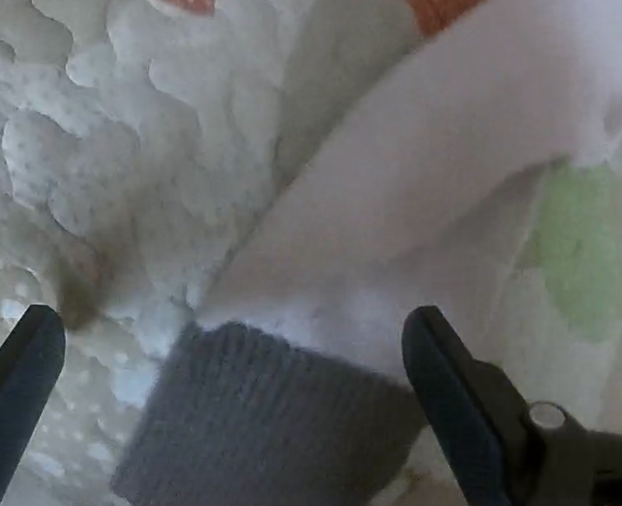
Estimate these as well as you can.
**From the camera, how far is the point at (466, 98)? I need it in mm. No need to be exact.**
about 177 mm

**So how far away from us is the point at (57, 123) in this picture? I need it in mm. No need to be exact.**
about 119 mm

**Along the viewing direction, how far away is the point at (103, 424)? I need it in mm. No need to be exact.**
about 125 mm

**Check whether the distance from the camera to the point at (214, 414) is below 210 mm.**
yes

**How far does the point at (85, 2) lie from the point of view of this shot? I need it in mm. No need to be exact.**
about 124 mm

